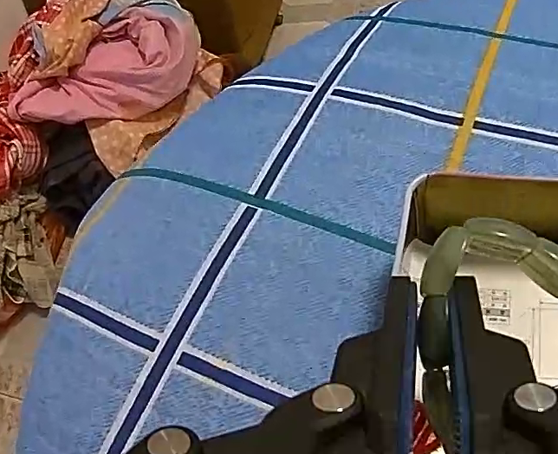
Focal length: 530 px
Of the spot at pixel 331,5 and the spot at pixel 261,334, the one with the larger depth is the spot at pixel 331,5.
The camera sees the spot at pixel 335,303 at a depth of 7.9 inches.
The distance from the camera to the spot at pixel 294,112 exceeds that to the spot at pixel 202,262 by 1.8 inches.
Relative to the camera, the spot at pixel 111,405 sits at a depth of 7.5 inches.
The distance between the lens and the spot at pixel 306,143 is 10.0 inches.
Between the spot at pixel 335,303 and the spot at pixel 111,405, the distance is 3.8 inches.
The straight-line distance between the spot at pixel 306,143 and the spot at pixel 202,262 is 3.1 inches.
